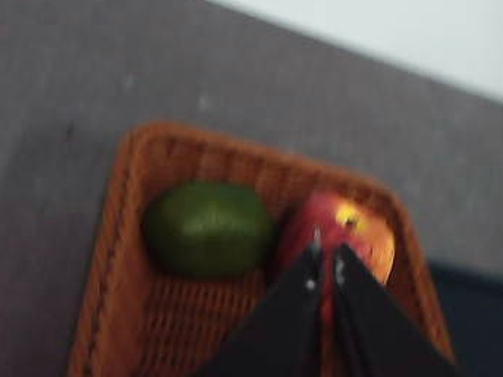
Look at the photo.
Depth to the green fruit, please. roughly 37.1 centimetres
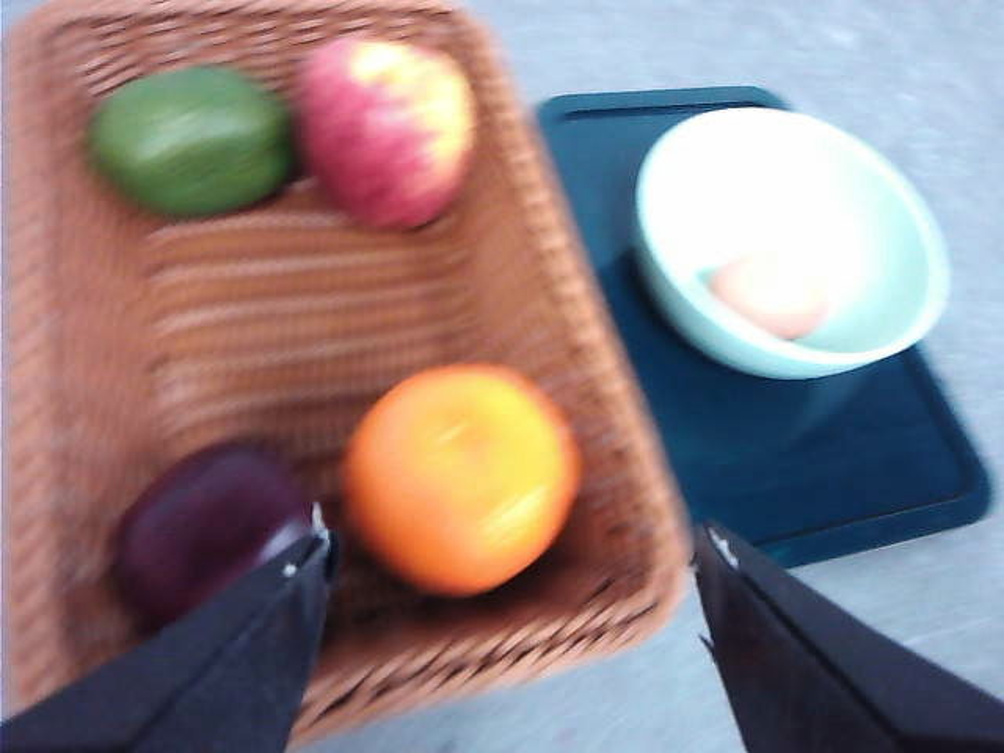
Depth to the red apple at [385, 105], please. roughly 27.3 centimetres
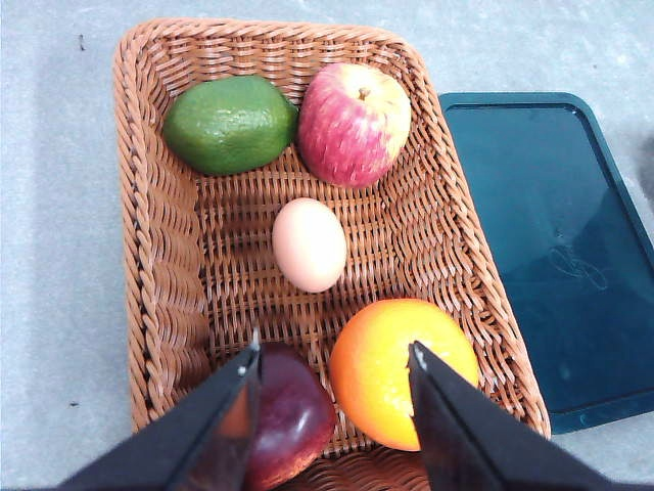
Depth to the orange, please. roughly 22.8 centimetres
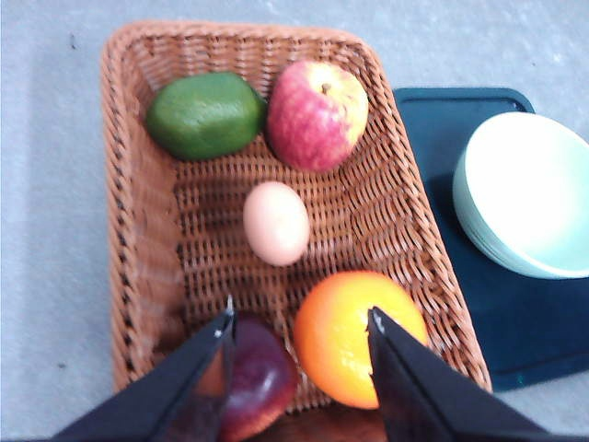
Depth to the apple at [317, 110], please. roughly 27.0 centimetres
